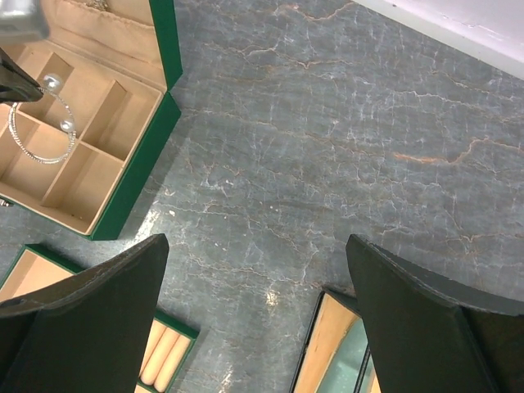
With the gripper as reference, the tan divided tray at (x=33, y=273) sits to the left.
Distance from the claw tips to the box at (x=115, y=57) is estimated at 0.293 metres.
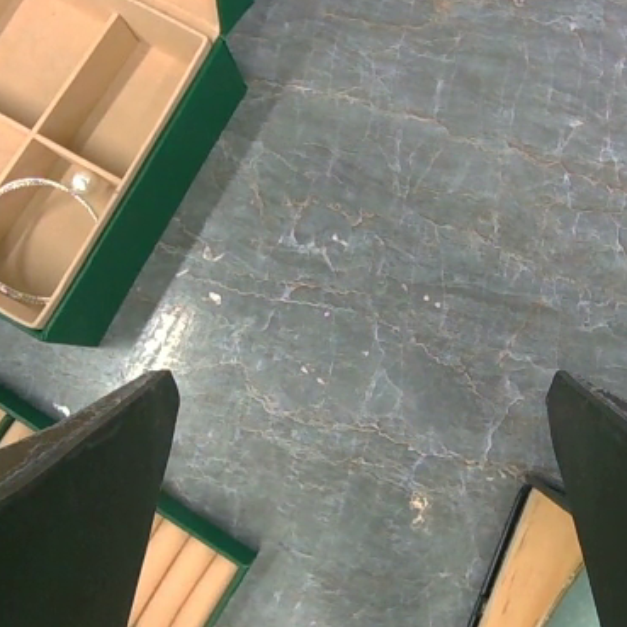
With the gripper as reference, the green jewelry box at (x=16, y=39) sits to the left.
